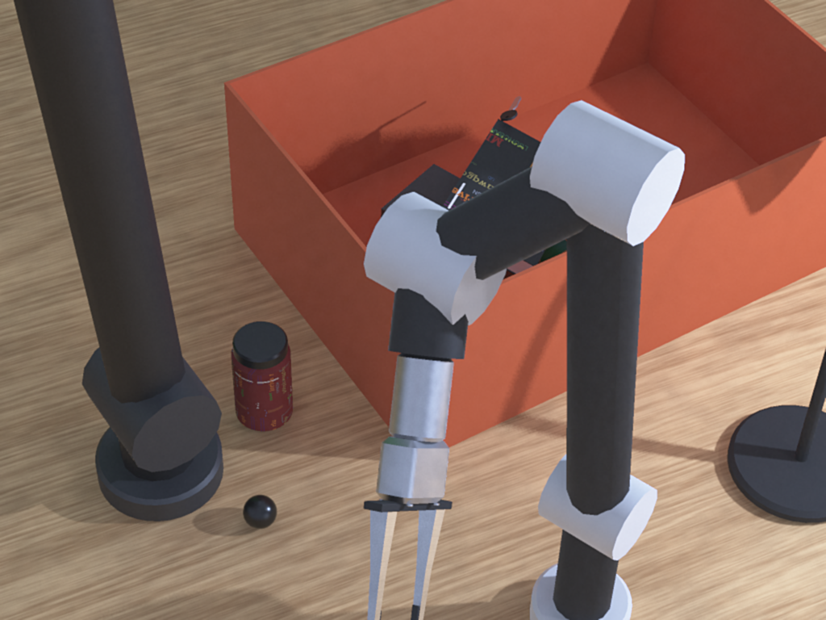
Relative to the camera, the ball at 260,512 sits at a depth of 1.79 m.
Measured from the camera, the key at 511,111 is 2.02 m away.
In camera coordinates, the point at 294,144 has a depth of 2.05 m.
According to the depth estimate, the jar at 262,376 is 1.82 m from the camera.
